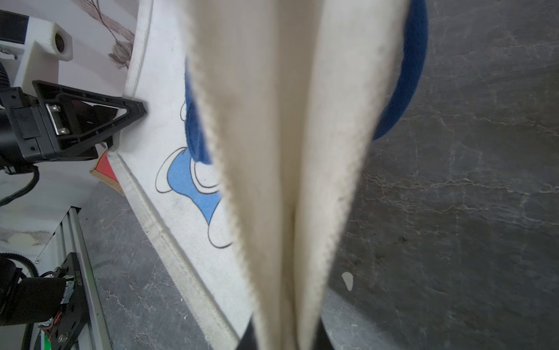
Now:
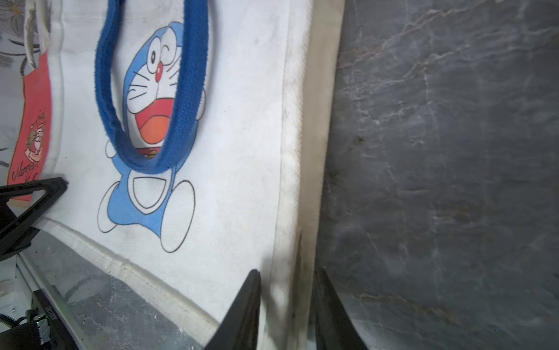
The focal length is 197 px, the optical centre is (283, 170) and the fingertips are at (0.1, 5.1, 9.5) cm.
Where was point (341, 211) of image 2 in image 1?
[379, 286]
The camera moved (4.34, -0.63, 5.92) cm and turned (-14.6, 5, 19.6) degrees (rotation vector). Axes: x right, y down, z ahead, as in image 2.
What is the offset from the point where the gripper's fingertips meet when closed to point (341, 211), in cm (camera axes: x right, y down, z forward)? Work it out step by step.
Match in image 1: (379, 286)
Lens distortion: small, but non-square pixels can throw off triangulation
Depth: about 11.1 cm
Right of the camera = (x - centre x) * depth / focal length = (341 - 283) * 11.1 / 197 = 3.3 cm
Down from the camera = (y - centre y) * depth / focal length = (211 - 170) * 11.1 / 197 = 2.3 cm
From the fingertips = (right, down, depth) - fingertips = (3.3, 2.3, 11.1) - (0.1, 5.1, 9.5) = (3.2, -2.8, 1.6) cm
Between the fingers? no
